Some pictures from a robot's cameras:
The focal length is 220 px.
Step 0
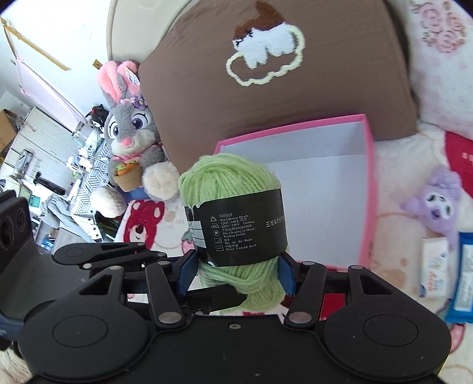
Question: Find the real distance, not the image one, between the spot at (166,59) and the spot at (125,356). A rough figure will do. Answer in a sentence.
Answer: A straight line from the spot at (166,59) to the spot at (125,356) would be 52 cm long.

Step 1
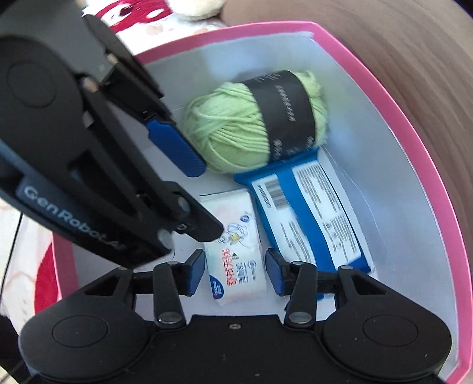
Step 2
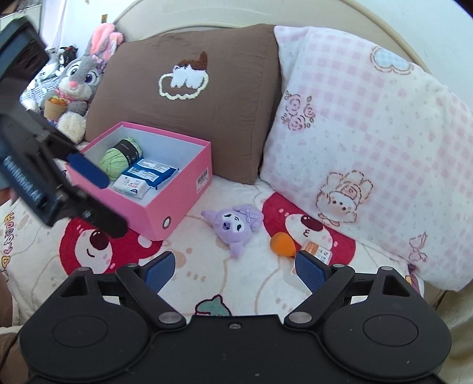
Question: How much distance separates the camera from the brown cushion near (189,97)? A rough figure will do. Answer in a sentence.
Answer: From the look of it, the brown cushion near (189,97) is 43 cm from the camera.

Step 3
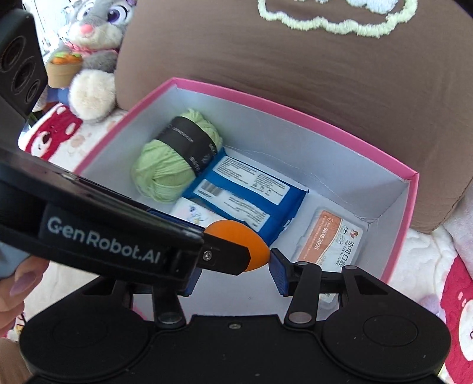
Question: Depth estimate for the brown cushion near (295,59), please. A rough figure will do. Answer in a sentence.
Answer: From the lens, the brown cushion near (295,59) is about 16 cm away.

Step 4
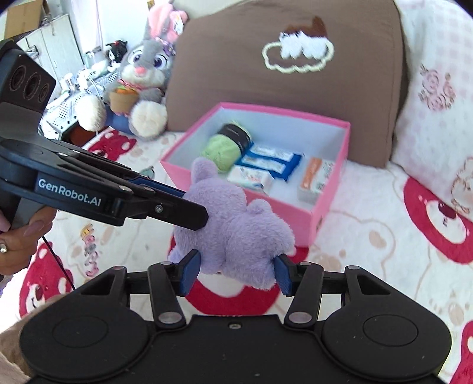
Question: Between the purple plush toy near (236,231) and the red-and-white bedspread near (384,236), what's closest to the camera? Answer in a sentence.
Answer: Of the two, the purple plush toy near (236,231) and the red-and-white bedspread near (384,236), the one nearest the camera is the purple plush toy.

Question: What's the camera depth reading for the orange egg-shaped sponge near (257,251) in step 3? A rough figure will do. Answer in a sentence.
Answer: The orange egg-shaped sponge near (257,251) in step 3 lies at roughly 14 cm from the camera.

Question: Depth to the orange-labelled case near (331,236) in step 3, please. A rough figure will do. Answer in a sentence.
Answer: The scene depth at the orange-labelled case near (331,236) in step 3 is 20 cm.

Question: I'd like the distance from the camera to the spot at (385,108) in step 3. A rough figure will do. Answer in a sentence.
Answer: In camera coordinates, the spot at (385,108) in step 3 has a depth of 14 cm.

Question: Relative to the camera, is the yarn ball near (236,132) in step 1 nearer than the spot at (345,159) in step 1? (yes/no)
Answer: Yes

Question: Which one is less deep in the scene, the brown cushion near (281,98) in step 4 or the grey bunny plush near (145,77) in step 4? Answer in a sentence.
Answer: Depth-wise, of the brown cushion near (281,98) in step 4 and the grey bunny plush near (145,77) in step 4, the nearer is the brown cushion.

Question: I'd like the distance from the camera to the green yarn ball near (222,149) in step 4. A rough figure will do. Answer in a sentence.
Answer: The green yarn ball near (222,149) in step 4 is at a depth of 43 cm.

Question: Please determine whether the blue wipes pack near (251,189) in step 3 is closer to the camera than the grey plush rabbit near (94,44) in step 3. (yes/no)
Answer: Yes

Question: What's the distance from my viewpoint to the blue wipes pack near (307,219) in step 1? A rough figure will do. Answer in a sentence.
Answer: Along the camera's viewing axis, the blue wipes pack near (307,219) in step 1 is 17 cm out.

